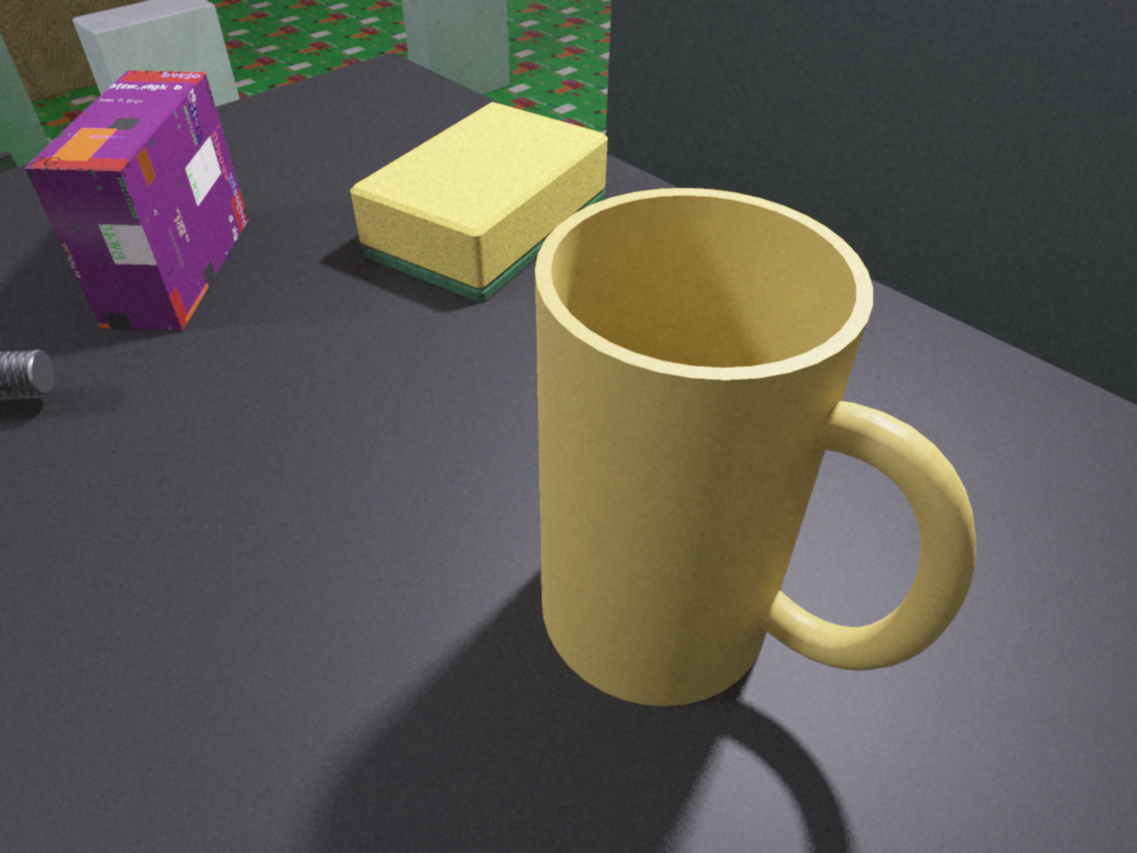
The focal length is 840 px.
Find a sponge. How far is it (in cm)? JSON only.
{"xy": [479, 198], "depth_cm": 34.4}
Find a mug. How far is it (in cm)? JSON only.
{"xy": [712, 448], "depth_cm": 15.3}
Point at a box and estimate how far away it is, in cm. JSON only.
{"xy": [143, 198], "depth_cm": 30.1}
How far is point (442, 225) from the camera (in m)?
0.33
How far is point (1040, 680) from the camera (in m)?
0.23
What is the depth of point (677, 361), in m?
0.22
